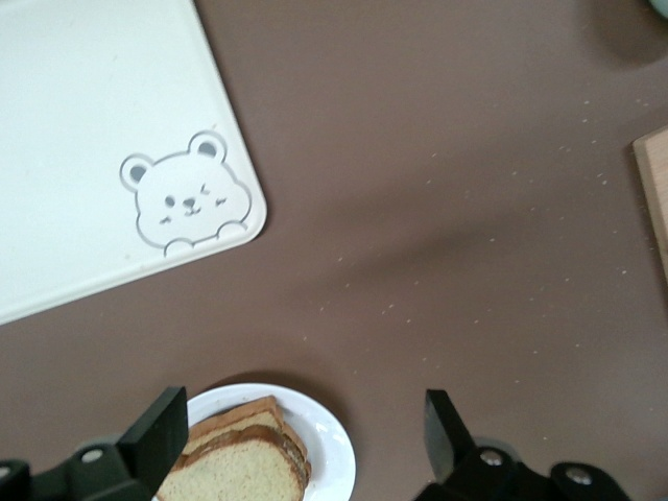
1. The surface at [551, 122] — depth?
40.6 centimeters or so.
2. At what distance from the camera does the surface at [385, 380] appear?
That's 46.0 centimeters.
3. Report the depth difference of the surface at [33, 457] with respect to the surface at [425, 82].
Roughly 6.1 centimeters farther from the camera.
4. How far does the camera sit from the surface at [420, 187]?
Depth: 41.2 centimeters.
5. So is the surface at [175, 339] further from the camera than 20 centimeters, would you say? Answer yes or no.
yes
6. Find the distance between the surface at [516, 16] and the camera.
Depth: 38.1 centimeters.
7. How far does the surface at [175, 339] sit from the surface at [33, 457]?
The distance is about 21.7 centimeters.
